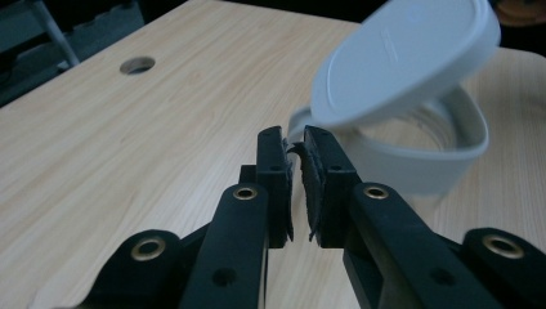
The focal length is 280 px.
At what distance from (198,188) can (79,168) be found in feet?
0.419

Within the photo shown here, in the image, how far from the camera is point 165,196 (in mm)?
250

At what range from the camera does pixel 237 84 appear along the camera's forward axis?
0.360 meters

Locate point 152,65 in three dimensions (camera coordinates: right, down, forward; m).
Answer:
(-0.173, -0.129, 0.399)

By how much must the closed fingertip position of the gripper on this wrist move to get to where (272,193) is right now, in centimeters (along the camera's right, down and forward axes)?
(-1.0, 1.0, -2.9)

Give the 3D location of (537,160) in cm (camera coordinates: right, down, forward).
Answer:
(25.2, 0.5, 26.4)

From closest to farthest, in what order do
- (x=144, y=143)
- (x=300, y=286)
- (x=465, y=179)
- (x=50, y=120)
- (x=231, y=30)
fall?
(x=300, y=286), (x=465, y=179), (x=144, y=143), (x=50, y=120), (x=231, y=30)

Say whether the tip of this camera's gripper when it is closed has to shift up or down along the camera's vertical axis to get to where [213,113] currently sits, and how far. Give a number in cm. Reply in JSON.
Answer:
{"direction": "up", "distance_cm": 4.9}

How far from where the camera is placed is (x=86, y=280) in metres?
0.203

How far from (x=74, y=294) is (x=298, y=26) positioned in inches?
17.72

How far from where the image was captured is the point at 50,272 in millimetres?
208

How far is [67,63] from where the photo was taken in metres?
1.484

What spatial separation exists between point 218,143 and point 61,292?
17.3 cm

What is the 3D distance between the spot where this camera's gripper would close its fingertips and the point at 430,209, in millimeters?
177

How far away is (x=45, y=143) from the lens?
29.9 centimetres

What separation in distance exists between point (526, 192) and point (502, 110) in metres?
0.118

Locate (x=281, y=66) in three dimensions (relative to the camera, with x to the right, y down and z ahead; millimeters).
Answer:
(11, -122, 385)

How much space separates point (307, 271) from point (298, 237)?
0.026 metres

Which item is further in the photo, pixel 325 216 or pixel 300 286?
pixel 300 286

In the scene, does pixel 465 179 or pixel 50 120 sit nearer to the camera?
pixel 465 179

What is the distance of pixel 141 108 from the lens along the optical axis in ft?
1.096

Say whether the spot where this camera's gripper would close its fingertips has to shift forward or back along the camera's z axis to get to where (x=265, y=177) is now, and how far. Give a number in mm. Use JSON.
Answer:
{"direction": "back", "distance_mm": 30}

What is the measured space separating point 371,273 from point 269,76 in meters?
0.329

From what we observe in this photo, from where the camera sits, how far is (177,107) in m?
0.333

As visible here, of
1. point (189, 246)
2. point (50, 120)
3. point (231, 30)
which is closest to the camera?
point (189, 246)

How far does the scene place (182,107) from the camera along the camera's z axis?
333 mm
